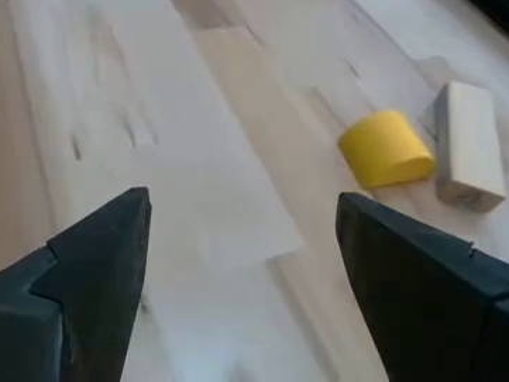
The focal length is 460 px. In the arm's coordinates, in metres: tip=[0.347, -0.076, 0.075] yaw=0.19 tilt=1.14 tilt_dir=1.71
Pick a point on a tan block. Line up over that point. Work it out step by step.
Tan block: pixel (465, 143)
Going straight down, the gripper lands at: (210, 336)
Offset right in the picture ≈ 0.124 m
Offset up in the picture ≈ 0.091 m
Picture right, in the arm's axes = (cos(yaw), sin(yaw)) = (cos(0.19), sin(0.19)) = (0.982, 0.189)
Picture up, in the arm's axes = (-sin(yaw), cos(yaw)) = (-0.189, 0.982)
Move = offset right × picture right + offset up × picture up = 0.124 × (0.982, 0.189) + 0.091 × (-0.189, 0.982) = (0.105, 0.113) m
Goal = tip + move = (0.347, -0.076) + (0.105, 0.113) = (0.452, 0.037) m
Length of the move = √(0.105² + 0.113²) = 0.154 m
Lined up before moving (within 0.02 m)? 0.154 ≥ 0.02, so no
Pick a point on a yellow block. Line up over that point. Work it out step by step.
Yellow block: pixel (388, 147)
Going straight down, the gripper lands at: (210, 336)
Offset right in the picture ≈ 0.082 m
Offset up in the picture ≈ 0.082 m
Picture right, in the arm's axes = (cos(yaw), sin(yaw)) = (cos(0.19), sin(0.19)) = (0.982, 0.189)
Picture up, in the arm's axes = (-sin(yaw), cos(yaw)) = (-0.189, 0.982)
Move = offset right × picture right + offset up × picture up = 0.082 × (0.982, 0.189) + 0.082 × (-0.189, 0.982) = (0.065, 0.096) m
Goal = tip + move = (0.347, -0.076) + (0.065, 0.096) = (0.412, 0.020) m
Length of the move = √(0.065² + 0.096²) = 0.116 m
Lined up before moving (within 0.02 m)? 0.116 ≥ 0.02, so no
